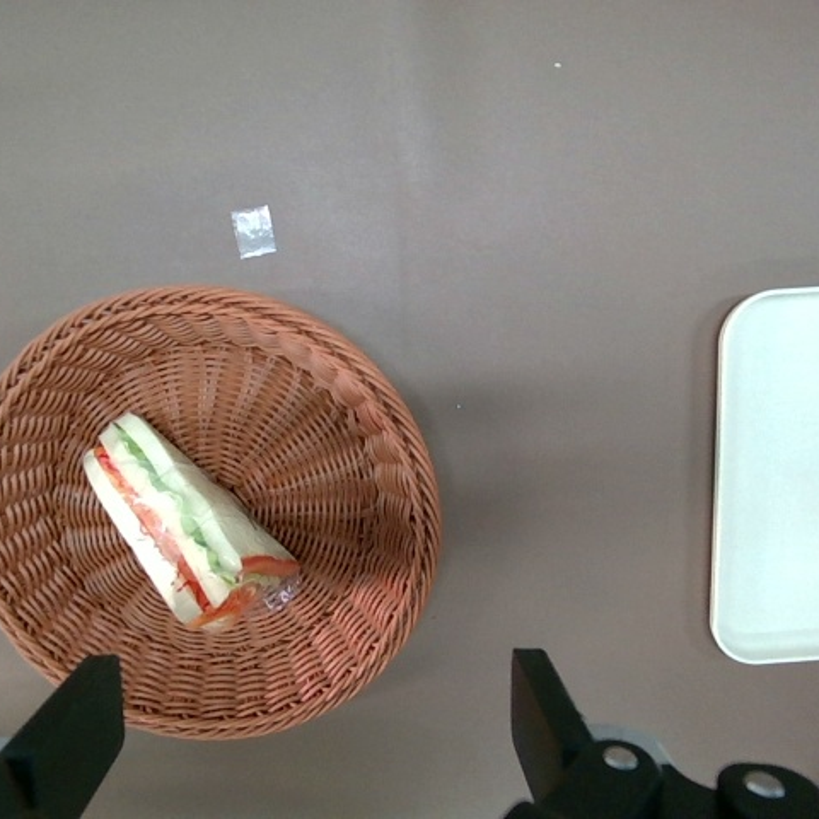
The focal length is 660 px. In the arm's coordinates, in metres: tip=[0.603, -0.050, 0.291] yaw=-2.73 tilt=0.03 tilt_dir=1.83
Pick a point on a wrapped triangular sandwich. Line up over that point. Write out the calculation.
Wrapped triangular sandwich: at (188, 526)
Spot straight below the gripper: (342, 415)
Error right in the image ≈ -0.082 m
Error up in the image ≈ -0.043 m
Image right, in the arm's axes = (cos(yaw), sin(yaw)) = (cos(-2.73), sin(-2.73)) = (-0.916, -0.400)
Image up, in the arm's axes = (-sin(yaw), cos(yaw)) = (0.400, -0.916)
Move = error right * image right + error up * image up = -0.082 * (-0.916, -0.400) + (-0.043) * (0.400, -0.916) = (0.058, 0.072) m
New position = tip + move = (0.603, -0.050) + (0.058, 0.072) = (0.661, 0.022) m
Distance to move = sqrt(0.058^2 + 0.072^2) = 0.092 m
Lined up before the move (within 0.02 m)? 0.092 >= 0.02, so no
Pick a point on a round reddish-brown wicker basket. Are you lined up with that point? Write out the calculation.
Round reddish-brown wicker basket: at (321, 410)
Spot straight below the gripper: (342, 415)
Error right in the image ≈ -0.014 m
Error up in the image ≈ 0.004 m
Image right, in the arm's axes = (cos(yaw), sin(yaw)) = (cos(-2.73), sin(-2.73)) = (-0.916, -0.400)
Image up, in the arm's axes = (-sin(yaw), cos(yaw)) = (0.400, -0.916)
Move = error right * image right + error up * image up = -0.014 * (-0.916, -0.400) + 0.004 * (0.400, -0.916) = (0.014, 0.002) m
New position = tip + move = (0.603, -0.050) + (0.014, 0.002) = (0.617, -0.048) m
Distance to move = sqrt(0.014^2 + 0.002^2) = 0.014 m
Lined up (within 0.02 m)? 0.014 < 0.02, so yes
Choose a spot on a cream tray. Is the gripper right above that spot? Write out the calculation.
Cream tray: at (818, 478)
Spot straight below the gripper: (342, 415)
Error right in the image ≈ 0.329 m
Error up in the image ≈ -0.050 m
Image right, in the arm's axes = (cos(yaw), sin(yaw)) = (cos(-2.73), sin(-2.73)) = (-0.916, -0.400)
Image up, in the arm's axes = (-sin(yaw), cos(yaw)) = (0.400, -0.916)
Move = error right * image right + error up * image up = 0.329 * (-0.916, -0.400) + (-0.050) * (0.400, -0.916) = (-0.321, -0.086) m
New position = tip + move = (0.603, -0.050) + (-0.321, -0.086) = (0.282, -0.136) m
Distance to move = sqrt((-0.321)^2 + (-0.086)^2) = 0.332 m
Lined up (within 0.02 m)? 0.332 >= 0.02, so no
